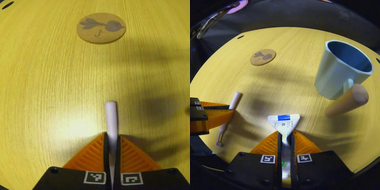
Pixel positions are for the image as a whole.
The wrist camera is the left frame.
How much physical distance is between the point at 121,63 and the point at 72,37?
0.098 meters

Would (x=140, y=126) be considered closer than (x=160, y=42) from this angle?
Yes

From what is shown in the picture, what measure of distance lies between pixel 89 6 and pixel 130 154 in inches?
12.02

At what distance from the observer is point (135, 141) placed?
5.99 inches

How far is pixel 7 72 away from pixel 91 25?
178 millimetres

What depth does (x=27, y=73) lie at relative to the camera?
17.9 centimetres

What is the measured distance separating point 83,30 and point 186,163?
1.029ft

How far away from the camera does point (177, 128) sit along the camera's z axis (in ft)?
0.497

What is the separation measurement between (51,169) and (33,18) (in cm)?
31.0

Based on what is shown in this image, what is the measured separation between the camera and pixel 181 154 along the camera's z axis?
0.141 meters

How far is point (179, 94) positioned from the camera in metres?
0.162

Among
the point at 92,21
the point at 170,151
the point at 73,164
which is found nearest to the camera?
the point at 73,164

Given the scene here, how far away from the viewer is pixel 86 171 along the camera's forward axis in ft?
0.250

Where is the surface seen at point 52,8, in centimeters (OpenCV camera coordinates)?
(-10.9, -22.0, 21.4)

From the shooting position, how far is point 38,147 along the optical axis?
155mm

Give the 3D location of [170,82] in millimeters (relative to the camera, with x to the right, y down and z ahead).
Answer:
(116, -20, 167)

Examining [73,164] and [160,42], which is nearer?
[73,164]

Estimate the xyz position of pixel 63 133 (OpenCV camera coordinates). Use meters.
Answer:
(-0.043, 0.059, 0.159)

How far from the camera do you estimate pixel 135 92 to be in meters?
0.166

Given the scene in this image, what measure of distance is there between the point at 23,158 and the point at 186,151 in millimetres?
258

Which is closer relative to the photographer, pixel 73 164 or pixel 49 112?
pixel 73 164

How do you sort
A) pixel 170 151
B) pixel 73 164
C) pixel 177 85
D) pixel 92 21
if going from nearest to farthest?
pixel 73 164 → pixel 170 151 → pixel 177 85 → pixel 92 21

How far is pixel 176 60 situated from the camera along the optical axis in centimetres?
17.4
